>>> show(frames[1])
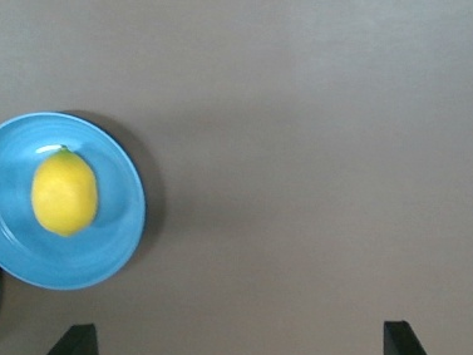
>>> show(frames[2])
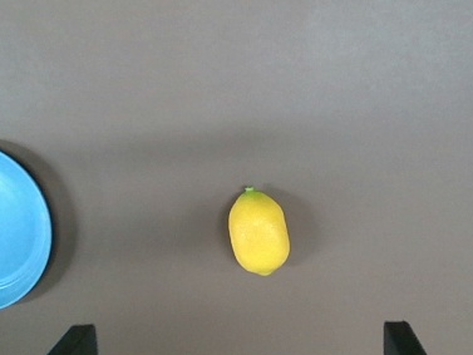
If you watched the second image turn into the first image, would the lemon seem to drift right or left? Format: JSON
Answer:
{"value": "left"}
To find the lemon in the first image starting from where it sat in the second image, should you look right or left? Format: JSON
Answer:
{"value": "left"}
